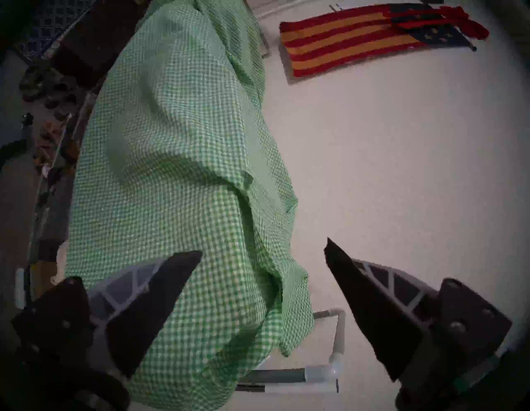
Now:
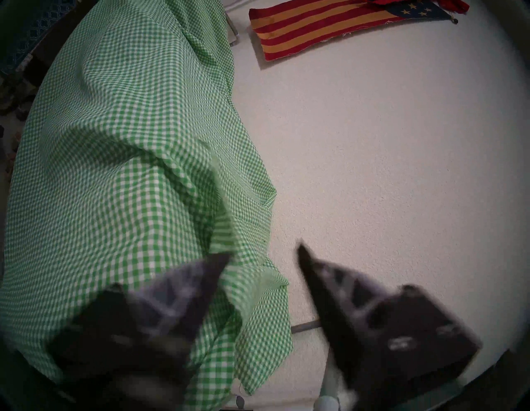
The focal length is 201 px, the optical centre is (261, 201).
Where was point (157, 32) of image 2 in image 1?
[217, 69]
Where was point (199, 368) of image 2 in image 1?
[260, 329]
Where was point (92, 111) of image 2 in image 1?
[175, 141]
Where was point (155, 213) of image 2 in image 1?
[237, 230]
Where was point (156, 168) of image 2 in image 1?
[233, 196]
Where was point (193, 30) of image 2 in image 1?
[234, 50]
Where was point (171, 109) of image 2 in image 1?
[240, 145]
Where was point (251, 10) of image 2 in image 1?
[282, 23]
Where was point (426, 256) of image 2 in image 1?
[421, 267]
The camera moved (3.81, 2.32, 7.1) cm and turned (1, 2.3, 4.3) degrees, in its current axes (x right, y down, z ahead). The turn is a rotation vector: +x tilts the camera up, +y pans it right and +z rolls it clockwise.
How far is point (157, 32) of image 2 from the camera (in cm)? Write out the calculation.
Match in image 1: (217, 69)
Lens distortion: too large to triangulate
Depth ≈ 20.9 cm
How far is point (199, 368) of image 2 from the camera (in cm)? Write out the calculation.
Match in image 1: (260, 329)
Lens distortion: too large to triangulate
Depth ≈ 10.6 cm
